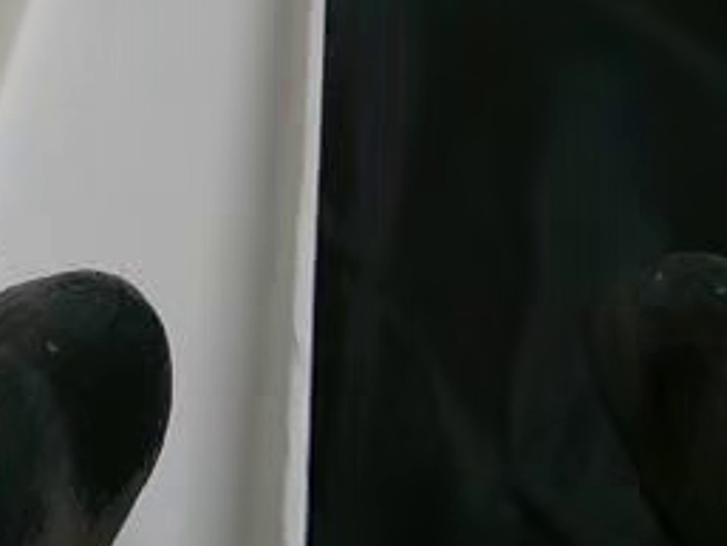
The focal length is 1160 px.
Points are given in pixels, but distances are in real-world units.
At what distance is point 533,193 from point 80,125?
2.75 inches

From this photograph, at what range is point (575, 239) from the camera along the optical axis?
6.93 inches

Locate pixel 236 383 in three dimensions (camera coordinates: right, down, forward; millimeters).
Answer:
(-16, 14, 145)

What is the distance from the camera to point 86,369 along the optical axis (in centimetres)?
8.4

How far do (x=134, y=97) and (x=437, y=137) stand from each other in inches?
1.87

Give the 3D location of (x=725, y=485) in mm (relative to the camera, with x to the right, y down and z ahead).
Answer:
(25, 15, 81)

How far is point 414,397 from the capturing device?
14.6 centimetres

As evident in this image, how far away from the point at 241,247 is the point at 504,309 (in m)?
0.037

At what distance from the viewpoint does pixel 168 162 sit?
0.164 meters

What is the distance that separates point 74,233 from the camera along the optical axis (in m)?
0.151

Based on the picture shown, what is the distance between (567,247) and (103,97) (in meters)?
0.073

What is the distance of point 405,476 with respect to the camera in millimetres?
138

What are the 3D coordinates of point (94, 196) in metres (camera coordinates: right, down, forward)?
(-0.037, -0.011, 0.157)

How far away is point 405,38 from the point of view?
7.72 inches

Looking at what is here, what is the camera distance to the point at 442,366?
15.1cm

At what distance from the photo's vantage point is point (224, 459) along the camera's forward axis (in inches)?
5.41

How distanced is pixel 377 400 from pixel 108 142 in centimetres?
5.6
